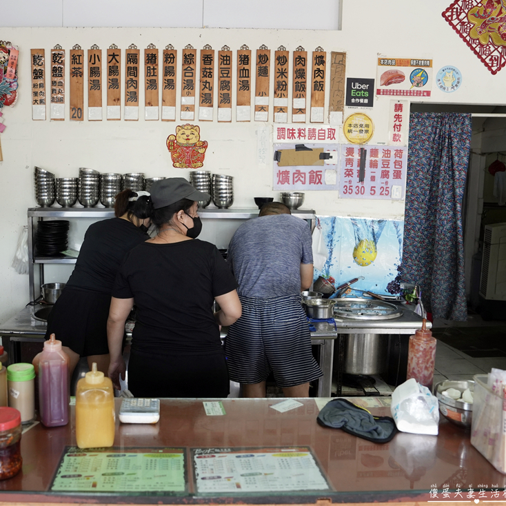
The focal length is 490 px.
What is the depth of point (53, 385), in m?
1.537
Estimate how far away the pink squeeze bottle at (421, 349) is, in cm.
174.4
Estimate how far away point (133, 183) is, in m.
3.676
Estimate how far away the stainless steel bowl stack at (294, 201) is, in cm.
371.3
